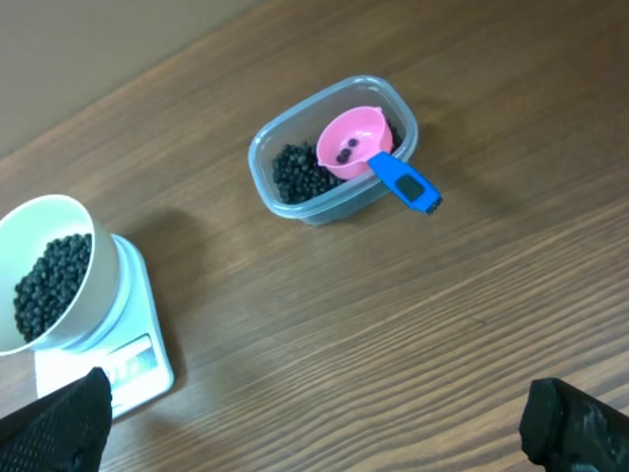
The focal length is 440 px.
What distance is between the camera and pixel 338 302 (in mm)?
433

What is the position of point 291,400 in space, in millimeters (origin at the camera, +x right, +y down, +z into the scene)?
(-21, 155, 411)

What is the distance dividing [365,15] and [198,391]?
500 millimetres

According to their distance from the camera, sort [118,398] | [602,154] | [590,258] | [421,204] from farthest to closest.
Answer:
1. [118,398]
2. [602,154]
3. [590,258]
4. [421,204]

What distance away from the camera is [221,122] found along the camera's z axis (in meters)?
0.58

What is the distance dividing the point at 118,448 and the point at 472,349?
1.195ft

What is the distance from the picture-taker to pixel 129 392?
449 millimetres

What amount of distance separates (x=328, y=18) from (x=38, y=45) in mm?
391

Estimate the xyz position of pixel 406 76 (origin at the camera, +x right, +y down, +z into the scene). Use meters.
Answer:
(0.109, -0.188, 0.514)

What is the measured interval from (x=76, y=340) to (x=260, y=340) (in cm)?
19.1

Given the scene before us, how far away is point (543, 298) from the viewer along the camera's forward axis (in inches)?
14.77

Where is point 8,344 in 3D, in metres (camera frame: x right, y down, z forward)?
(-0.315, 0.112, 0.456)

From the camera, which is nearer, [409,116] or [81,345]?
[409,116]

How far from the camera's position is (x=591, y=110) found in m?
0.43

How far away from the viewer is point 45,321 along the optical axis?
0.46m

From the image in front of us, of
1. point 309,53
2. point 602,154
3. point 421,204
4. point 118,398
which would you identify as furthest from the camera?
point 309,53

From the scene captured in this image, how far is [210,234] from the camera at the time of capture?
20.25 inches

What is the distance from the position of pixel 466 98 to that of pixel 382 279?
0.22m

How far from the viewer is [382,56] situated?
1.764ft

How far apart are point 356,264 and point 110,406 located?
0.36m

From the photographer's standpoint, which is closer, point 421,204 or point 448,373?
point 421,204

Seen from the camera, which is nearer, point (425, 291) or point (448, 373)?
point (448, 373)

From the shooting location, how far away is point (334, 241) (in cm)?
46.0
